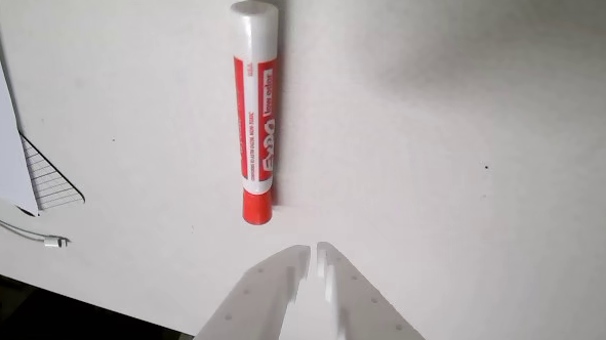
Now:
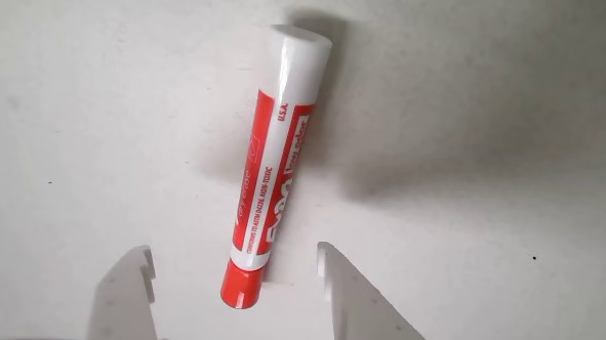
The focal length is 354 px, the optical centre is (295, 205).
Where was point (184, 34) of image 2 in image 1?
[178, 18]
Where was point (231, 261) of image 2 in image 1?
[243, 187]
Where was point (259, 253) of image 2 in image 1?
[262, 180]
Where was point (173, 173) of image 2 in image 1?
[193, 125]
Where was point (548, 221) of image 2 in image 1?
[489, 131]
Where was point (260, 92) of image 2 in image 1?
[234, 57]
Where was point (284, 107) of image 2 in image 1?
[250, 65]
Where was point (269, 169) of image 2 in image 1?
[251, 114]
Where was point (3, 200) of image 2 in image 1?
[85, 158]
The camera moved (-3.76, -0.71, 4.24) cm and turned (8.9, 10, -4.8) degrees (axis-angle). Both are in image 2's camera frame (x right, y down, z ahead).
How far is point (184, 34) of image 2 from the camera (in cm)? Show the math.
Same point in image 1: (178, 18)
Lens distortion: small
Corrected for the turn = (178, 18) rotated by (-8.9, -10, 4.8) degrees = (130, 62)
Parallax in x = 130 - 184 = -54 px
Pixels from centre = 130 - 295 = -165 px
Depth = (focal length * move right - pixels from centre * move ahead) / parallax = (354 * (-3.76) - (-165) * 4.24) / (-54) = (-1331.04 - (-699.6)) / (-54) = -631.44 / (-54) = 11.7 cm
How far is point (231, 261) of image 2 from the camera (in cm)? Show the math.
Same point in image 1: (243, 187)
Lens distortion: small
Corrected for the turn = (243, 187) rotated by (-8.9, -10, 4.8) degrees = (177, 235)
Parallax in x = 177 - 231 = -54 px
Pixels from centre = 177 - 295 = -118 px
Depth = (focal length * move right - pixels from centre * move ahead) / parallax = (354 * (-3.76) - (-118) * 4.24) / (-54) = (-1331.04 - (-500.32)) / (-54) = -830.72 / (-54) = 15.4 cm
